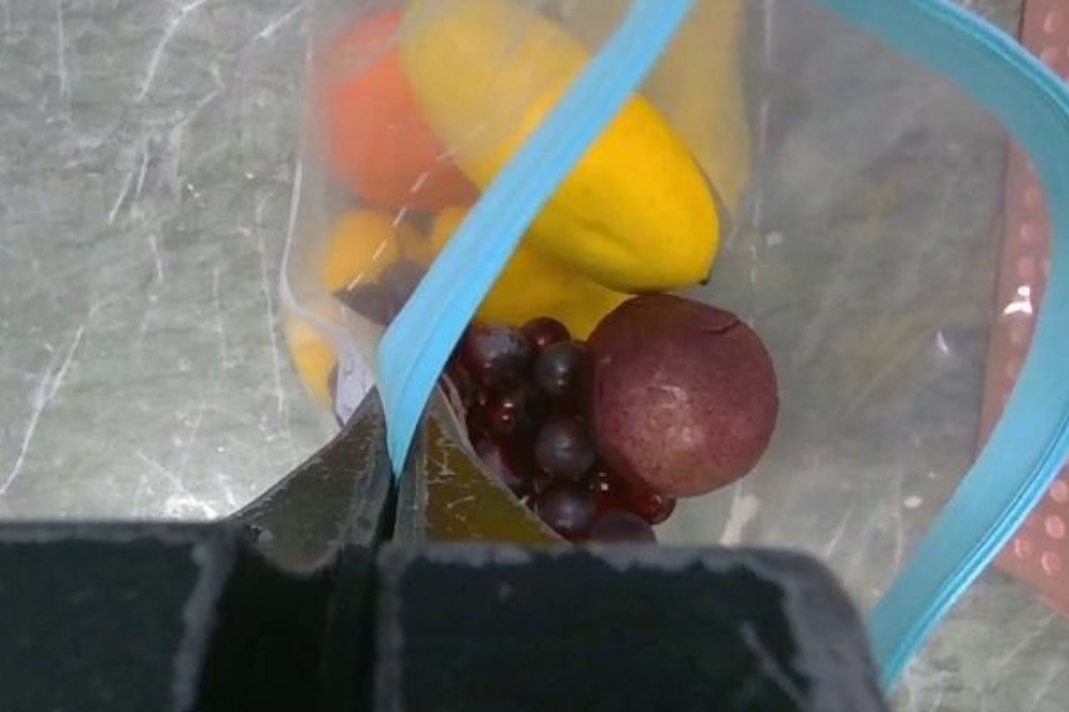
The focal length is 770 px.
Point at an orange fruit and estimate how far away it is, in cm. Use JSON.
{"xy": [368, 122], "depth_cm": 32.9}
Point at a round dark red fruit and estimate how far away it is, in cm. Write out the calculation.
Pixel: (568, 505)
Edge pixels: (543, 491), (591, 523)
Span in the image = sqrt((591 - 543)**2 + (523 - 491)**2) = 58 px
Real span ~ 1.6 cm
Distance from the camera = focal length * real span / span in the image = 770 * 1.6 / 58 = 21.2 cm
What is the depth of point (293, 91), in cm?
34.0
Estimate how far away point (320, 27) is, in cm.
33.7
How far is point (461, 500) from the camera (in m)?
0.087
